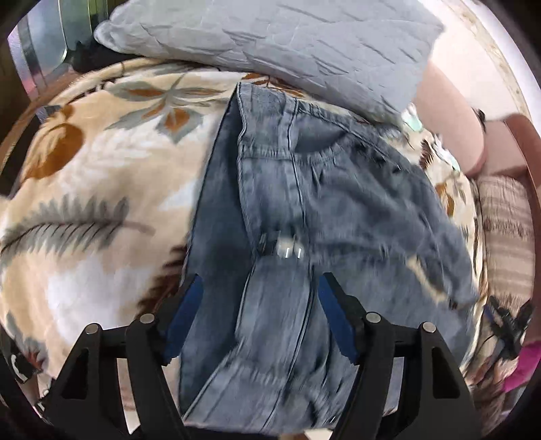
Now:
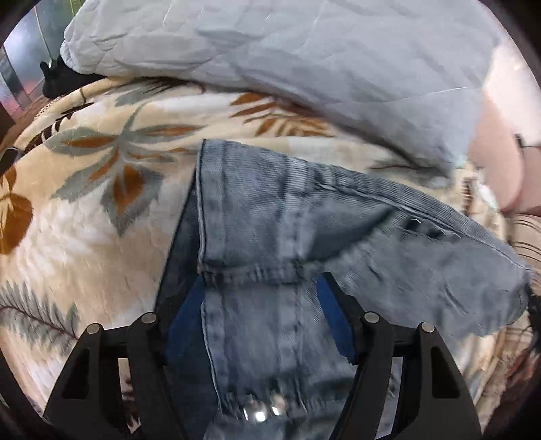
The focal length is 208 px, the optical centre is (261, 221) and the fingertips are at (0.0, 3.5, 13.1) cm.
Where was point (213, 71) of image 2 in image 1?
[231, 57]
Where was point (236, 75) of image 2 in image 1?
[246, 60]
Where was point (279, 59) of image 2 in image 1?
[274, 50]
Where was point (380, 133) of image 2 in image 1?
[341, 95]
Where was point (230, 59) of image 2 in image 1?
[244, 50]
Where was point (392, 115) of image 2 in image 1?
[347, 82]
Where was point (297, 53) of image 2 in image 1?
[285, 47]
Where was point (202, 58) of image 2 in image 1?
[226, 48]
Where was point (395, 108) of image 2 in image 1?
[349, 78]
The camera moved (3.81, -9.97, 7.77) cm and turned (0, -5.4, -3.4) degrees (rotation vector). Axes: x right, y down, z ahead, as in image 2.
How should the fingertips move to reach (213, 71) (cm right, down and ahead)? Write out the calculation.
Same point in image 1: (231, 57)
Lens distortion: too large to triangulate
Depth by eye ≈ 16.4 cm
Right of the camera ≈ -4.8 cm
Down from the camera ≈ -14.9 cm
From the fingertips = (right, down, depth) - fingertips = (-4.8, -14.9, 16.4) - (0.0, 3.5, 13.1) = (-4.8, -18.4, 3.3) cm
Between the fingers? no
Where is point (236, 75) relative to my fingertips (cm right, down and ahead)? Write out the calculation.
Same point in image 1: (246, 60)
Lens distortion: too large to triangulate
Depth by eye ≈ 16.7 cm
Right of the camera ≈ -2.5 cm
Down from the camera ≈ -14.3 cm
From the fingertips = (right, down, depth) - fingertips = (-2.5, -14.3, 16.7) - (0.0, 3.5, 13.1) = (-2.5, -17.8, 3.6) cm
Between the fingers? no
